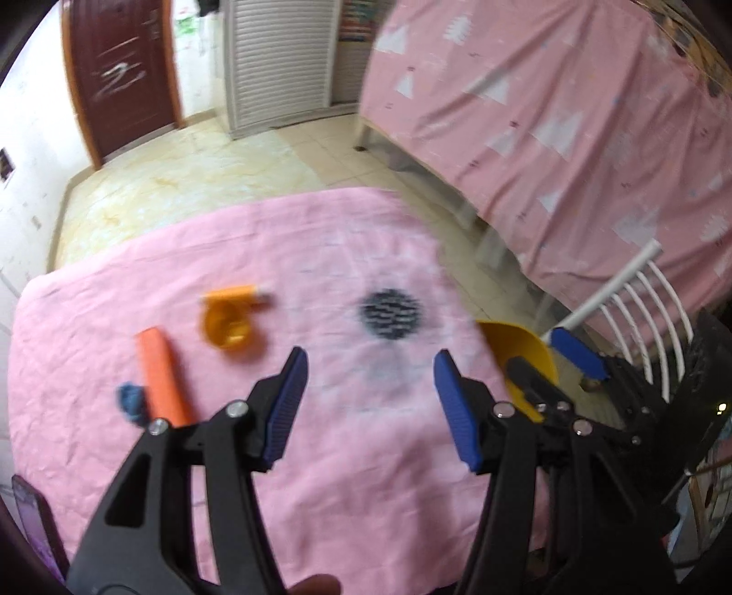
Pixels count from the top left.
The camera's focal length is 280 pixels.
From where the picture was taken, the surface at (146, 374) is about 0.152m away.
The image puts the surface at (425, 171) at a depth of 1.619m.
Ranking the surface at (581, 164) and the surface at (182, 155) by depth, the farther comes out as the surface at (182, 155).
The camera is separated from the surface at (252, 175) by 1.424m.
The scene depth at the surface at (257, 366) is 0.199m.
The z-distance from the camera to the surface at (600, 355) is 0.158m.
